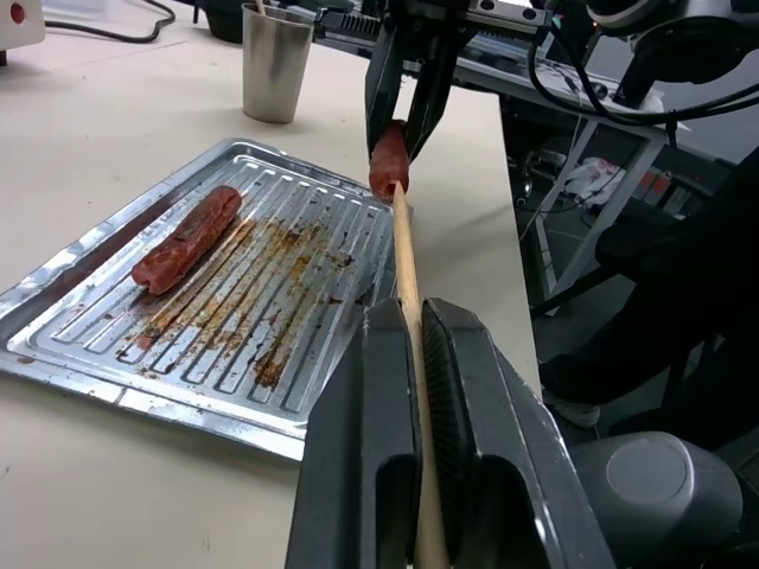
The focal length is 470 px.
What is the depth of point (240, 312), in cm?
20.5
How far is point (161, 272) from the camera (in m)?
0.198
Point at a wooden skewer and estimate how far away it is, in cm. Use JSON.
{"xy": [428, 534], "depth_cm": 6.6}
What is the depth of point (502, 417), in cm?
6.3
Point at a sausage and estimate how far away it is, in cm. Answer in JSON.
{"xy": [167, 263], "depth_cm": 20.1}
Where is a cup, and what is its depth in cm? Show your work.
Position in the image: (278, 36)
Edges: (243, 63), (305, 63)
Span in pixels = 305 − 243 = 62 px
Actual span ≈ 5.1 cm
Distance from the camera = focal length × actual span ÷ span in pixels = 470 × 5.1 ÷ 62 = 38.7 cm
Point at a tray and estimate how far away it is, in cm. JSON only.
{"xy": [230, 355], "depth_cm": 18.4}
